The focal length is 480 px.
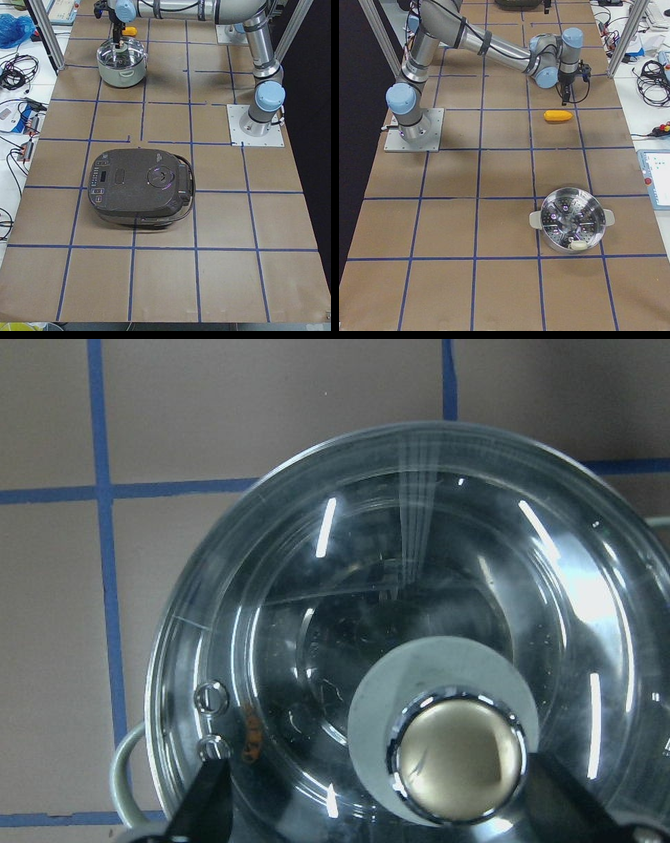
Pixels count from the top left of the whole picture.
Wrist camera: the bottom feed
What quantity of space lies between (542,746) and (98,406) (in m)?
0.351

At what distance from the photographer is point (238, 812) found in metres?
0.219

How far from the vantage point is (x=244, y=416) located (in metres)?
0.334

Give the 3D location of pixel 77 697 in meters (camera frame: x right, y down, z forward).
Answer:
(-0.191, 0.078, 0.352)

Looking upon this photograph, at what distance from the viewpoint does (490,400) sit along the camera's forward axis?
329 mm

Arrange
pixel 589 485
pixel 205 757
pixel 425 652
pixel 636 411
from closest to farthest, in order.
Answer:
pixel 425 652 → pixel 589 485 → pixel 205 757 → pixel 636 411

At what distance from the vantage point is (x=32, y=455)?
1.114ft

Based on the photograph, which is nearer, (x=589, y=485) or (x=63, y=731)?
(x=589, y=485)

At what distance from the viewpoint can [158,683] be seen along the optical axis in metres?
0.210

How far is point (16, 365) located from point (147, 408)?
0.318 feet

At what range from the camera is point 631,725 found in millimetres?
215

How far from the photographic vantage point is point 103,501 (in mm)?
341

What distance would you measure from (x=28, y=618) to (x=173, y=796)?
0.219m

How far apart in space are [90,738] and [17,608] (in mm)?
107

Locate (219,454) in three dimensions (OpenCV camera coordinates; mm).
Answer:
(-84, -94, 336)

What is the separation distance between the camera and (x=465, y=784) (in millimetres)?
145

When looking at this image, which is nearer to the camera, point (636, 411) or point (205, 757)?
point (205, 757)
